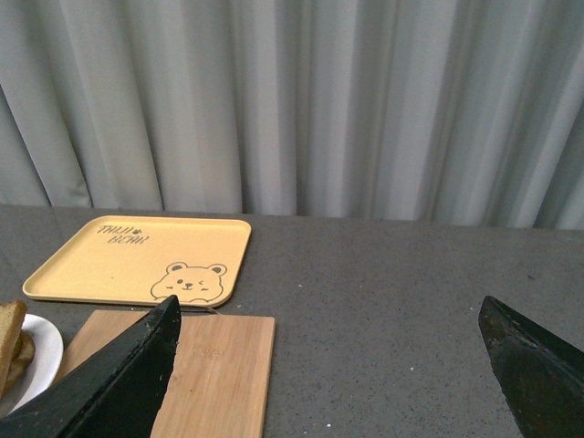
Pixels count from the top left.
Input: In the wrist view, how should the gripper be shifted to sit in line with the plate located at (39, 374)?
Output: 11.2 inches to the left, 10.6 inches down.
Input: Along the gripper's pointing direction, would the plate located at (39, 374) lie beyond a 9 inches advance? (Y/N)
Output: N.
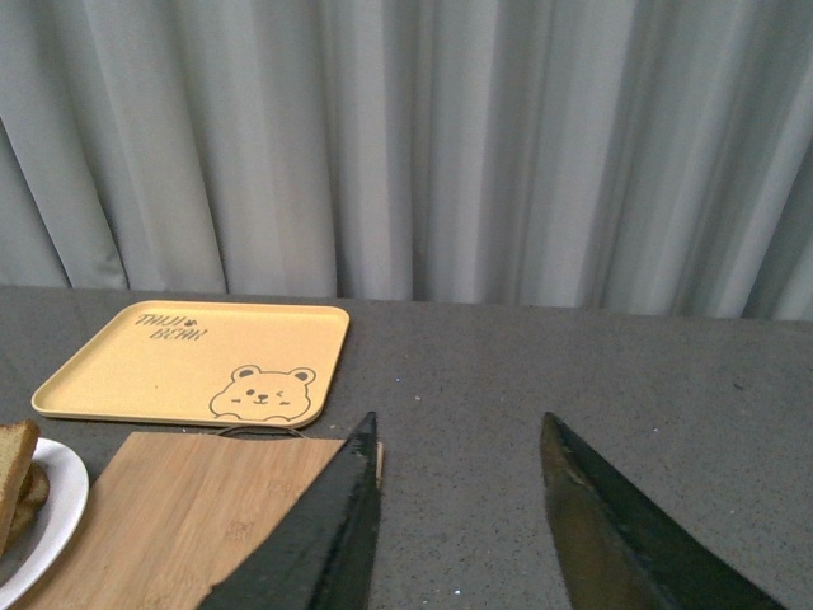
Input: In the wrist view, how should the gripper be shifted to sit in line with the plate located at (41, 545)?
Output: 11.1 inches to the left, 10.6 inches down.
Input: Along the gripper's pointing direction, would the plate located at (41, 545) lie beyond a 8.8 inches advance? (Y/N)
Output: N.
